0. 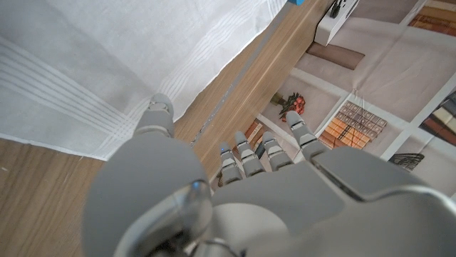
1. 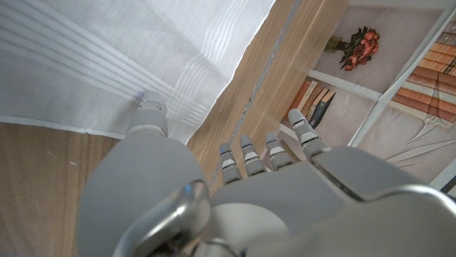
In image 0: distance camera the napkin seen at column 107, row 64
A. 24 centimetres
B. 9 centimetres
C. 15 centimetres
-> C
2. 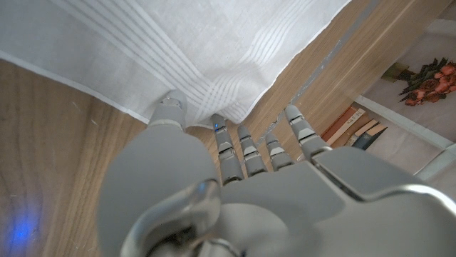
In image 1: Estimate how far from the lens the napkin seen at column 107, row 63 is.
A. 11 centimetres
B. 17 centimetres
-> A
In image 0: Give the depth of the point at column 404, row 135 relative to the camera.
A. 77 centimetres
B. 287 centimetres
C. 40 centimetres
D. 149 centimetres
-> C
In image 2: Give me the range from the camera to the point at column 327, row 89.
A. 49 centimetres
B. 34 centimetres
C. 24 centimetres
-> C
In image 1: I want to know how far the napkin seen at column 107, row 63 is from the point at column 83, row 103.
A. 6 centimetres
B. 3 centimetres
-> B
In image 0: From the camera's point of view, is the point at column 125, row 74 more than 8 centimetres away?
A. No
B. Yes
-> B
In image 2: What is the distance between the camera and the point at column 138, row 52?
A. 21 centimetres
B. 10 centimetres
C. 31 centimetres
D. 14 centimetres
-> B
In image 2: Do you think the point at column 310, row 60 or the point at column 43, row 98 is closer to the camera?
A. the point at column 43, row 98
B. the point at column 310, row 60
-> A
